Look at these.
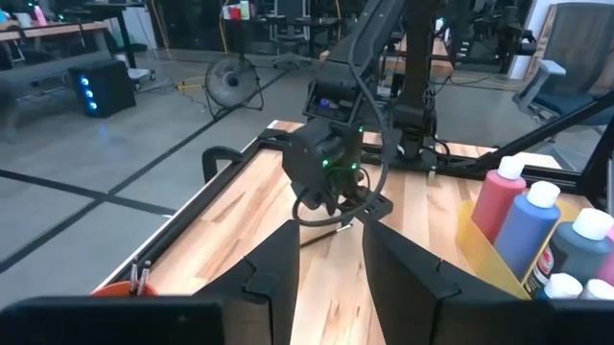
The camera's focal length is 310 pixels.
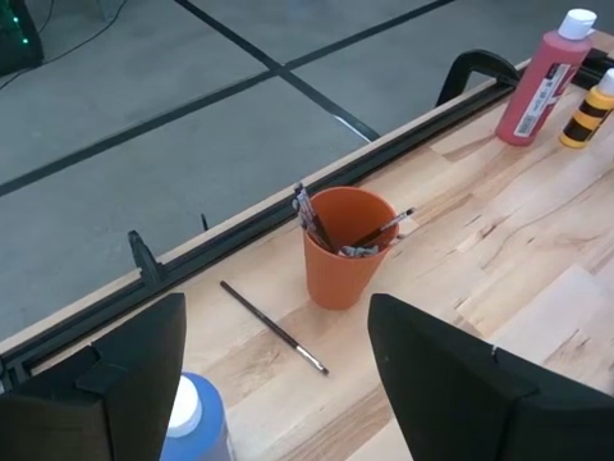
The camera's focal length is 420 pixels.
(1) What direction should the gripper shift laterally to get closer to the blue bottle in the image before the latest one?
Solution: right
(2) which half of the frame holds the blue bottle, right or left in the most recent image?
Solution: left
